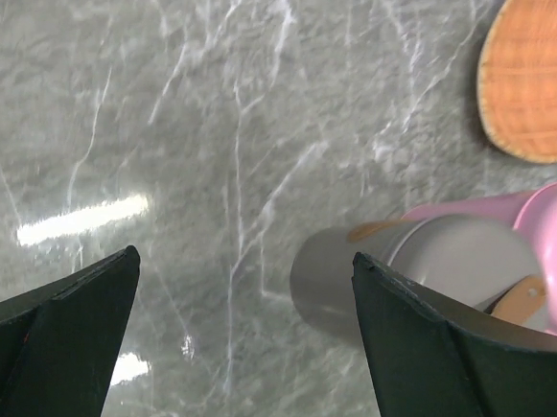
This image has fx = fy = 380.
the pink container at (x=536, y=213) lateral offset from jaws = 7.3 in to the right
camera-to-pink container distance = 9.5 in
